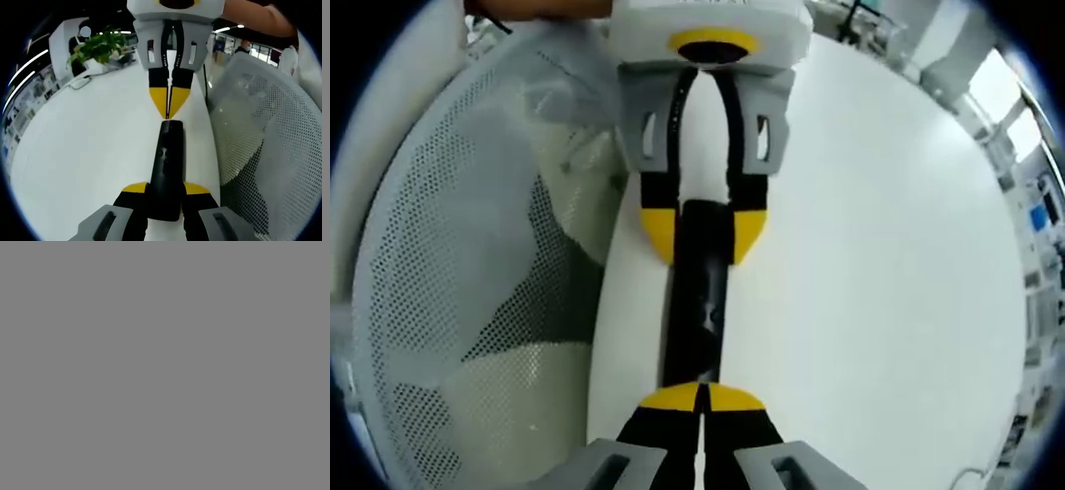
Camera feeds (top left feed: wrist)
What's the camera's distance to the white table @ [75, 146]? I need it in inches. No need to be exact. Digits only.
6
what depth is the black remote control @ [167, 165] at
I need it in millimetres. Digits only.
130
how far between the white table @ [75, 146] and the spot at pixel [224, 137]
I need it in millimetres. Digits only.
299
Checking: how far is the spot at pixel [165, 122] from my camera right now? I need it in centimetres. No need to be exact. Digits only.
18
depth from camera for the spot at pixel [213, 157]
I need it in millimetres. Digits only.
148
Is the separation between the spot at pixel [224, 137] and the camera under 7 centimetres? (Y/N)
N.
